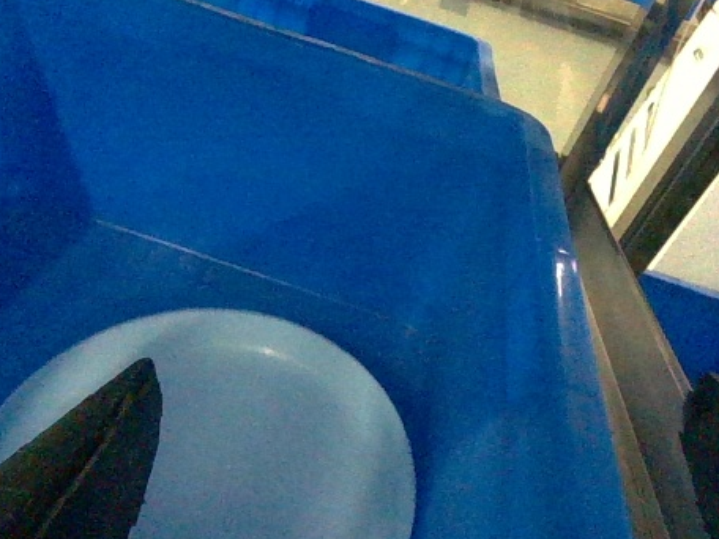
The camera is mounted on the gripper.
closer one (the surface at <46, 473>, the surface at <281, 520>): The surface at <46, 473>
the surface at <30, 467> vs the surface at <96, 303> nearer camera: The surface at <30, 467>
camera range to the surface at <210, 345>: 35.4cm
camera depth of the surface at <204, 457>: 30.9cm
